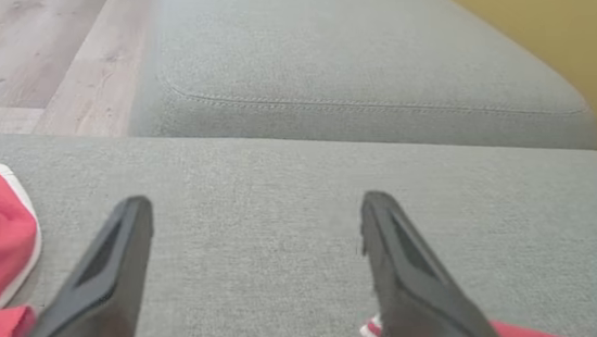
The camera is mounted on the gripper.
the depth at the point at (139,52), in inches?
61 inches
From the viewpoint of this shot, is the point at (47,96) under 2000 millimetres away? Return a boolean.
true
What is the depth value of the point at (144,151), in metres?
0.38 metres
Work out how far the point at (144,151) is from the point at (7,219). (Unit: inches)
5 inches
